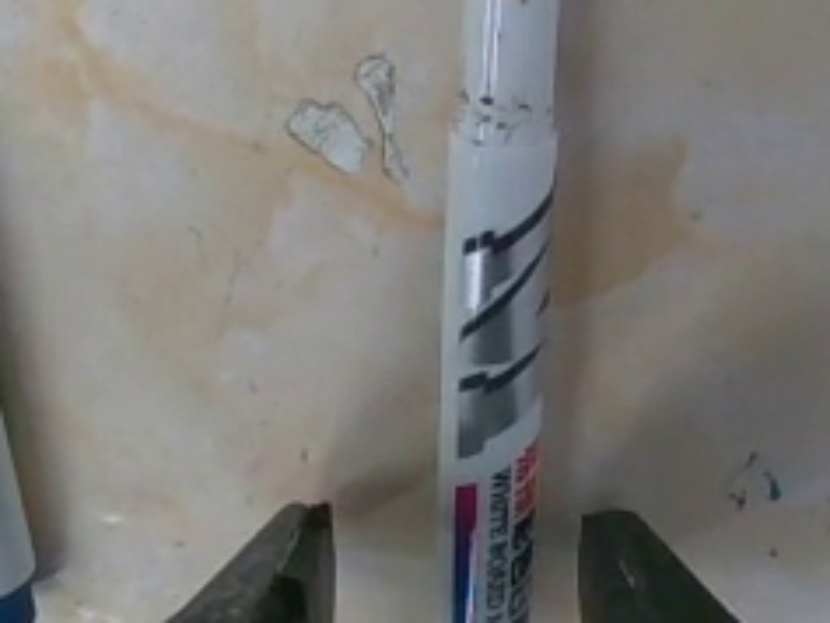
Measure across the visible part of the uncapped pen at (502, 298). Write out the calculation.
Real span ≈ 1.0 cm
Endpoints: (441, 296), (546, 301)
Span in pixels = √((546 − 441)² + (301 − 296)²) = 105 px
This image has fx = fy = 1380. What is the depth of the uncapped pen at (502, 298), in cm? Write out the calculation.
Depth = focal length × real span ÷ span in pixels = 1380 × 1.0 ÷ 105 = 13.1 cm
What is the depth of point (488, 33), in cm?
11.8
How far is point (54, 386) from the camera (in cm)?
15.0
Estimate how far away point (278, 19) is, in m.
0.127
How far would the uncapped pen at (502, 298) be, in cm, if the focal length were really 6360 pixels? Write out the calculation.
Depth = focal length × real span ÷ span in pixels = 6360 × 1.0 ÷ 105 = 60.6 cm
